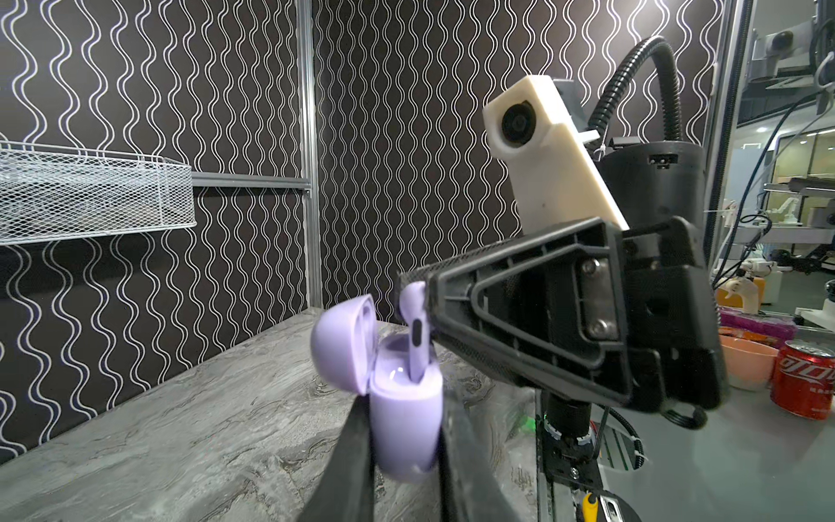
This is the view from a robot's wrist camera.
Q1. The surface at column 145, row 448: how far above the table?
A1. ~0.0 centimetres

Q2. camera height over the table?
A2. ~36.8 centimetres

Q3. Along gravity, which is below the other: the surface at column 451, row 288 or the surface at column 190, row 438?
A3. the surface at column 190, row 438

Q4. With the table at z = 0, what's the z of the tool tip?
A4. ~30.2 centimetres

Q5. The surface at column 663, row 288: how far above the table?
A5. ~33.6 centimetres

